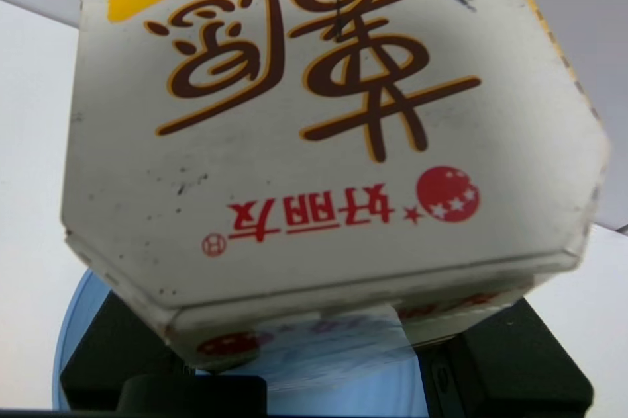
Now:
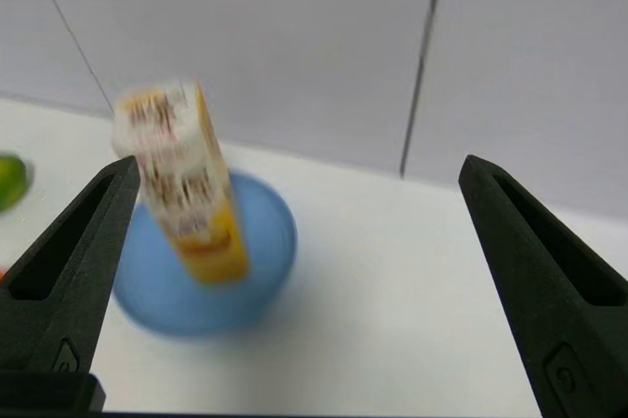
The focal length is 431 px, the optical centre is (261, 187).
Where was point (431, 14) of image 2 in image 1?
out of view
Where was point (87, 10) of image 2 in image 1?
out of view
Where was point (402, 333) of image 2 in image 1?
out of view
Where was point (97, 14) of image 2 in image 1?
out of view
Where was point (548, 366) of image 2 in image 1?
on the gripper
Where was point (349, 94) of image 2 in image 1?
out of view
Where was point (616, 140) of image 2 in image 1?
out of view
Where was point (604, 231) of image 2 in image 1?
out of view
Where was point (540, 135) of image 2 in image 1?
out of view
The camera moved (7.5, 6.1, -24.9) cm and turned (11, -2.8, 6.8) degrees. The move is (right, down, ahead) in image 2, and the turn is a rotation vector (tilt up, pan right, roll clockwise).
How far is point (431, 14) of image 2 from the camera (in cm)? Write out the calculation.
Match in image 1: out of view, so can't triangulate
Depth by eye ≈ 32.7 cm
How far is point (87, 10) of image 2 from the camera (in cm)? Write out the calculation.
Match in image 1: out of view, so can't triangulate
Depth by eye ≈ 46.4 cm
